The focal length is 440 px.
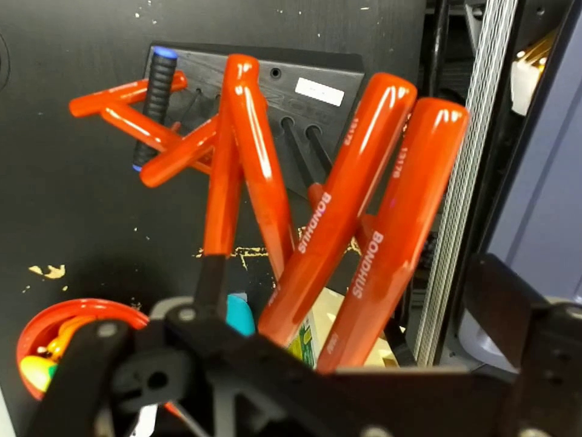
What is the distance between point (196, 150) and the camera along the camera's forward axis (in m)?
0.23

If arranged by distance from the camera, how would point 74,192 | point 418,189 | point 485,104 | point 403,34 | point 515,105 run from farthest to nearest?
point 74,192, point 403,34, point 485,104, point 515,105, point 418,189

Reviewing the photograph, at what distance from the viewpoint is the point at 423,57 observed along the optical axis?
451 mm

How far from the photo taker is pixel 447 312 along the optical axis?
466 mm

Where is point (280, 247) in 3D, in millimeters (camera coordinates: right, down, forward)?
(-5, 13, 198)

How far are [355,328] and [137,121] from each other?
6.29 inches

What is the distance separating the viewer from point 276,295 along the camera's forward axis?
7.70 inches

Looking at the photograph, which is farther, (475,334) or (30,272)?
(30,272)

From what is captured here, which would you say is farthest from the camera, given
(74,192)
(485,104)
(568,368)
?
(74,192)

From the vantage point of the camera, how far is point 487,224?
387 millimetres

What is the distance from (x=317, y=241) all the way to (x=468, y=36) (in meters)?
0.36

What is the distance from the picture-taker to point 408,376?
3.82 inches

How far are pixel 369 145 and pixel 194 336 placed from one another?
0.10m

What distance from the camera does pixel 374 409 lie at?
8.1 centimetres

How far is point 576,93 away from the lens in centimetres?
32.6

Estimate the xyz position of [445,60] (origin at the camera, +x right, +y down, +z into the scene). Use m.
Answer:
(0.152, -0.157, 0.453)

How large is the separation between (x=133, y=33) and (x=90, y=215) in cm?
19.6

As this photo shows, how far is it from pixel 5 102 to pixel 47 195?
100 millimetres

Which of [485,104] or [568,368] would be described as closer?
[568,368]

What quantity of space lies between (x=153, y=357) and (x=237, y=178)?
11.2 cm

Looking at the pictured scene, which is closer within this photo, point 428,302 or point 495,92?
point 495,92

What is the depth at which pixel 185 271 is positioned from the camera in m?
0.51

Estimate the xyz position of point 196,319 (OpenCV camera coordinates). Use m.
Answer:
(-0.024, 0.026, 0.111)
